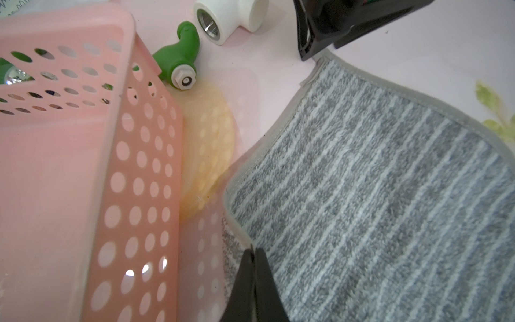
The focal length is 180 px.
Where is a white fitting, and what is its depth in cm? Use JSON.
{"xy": [220, 15], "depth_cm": 16.1}
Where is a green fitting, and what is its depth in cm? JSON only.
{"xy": [176, 57], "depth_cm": 15.9}
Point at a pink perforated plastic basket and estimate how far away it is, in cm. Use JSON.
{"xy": [92, 122], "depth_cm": 17.1}
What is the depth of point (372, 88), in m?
0.158
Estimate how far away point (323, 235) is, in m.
0.129
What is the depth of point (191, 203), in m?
0.148
